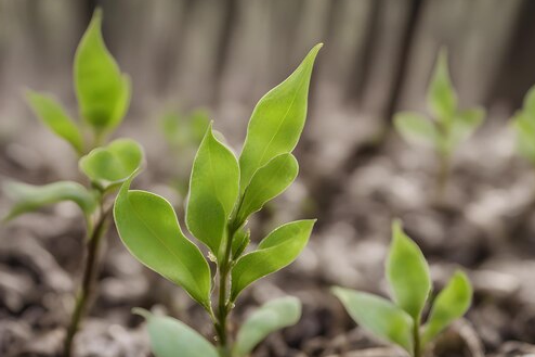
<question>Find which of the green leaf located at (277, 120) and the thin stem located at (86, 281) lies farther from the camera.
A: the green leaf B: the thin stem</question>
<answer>B</answer>
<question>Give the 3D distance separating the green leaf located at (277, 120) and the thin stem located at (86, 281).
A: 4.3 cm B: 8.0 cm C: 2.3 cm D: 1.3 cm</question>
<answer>B</answer>
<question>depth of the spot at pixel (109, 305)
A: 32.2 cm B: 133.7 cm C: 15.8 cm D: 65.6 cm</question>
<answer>A</answer>
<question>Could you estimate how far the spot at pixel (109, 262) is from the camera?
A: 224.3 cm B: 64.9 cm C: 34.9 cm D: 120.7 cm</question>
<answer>C</answer>
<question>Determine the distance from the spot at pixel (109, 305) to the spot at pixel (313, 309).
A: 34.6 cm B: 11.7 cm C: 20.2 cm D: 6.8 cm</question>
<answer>D</answer>
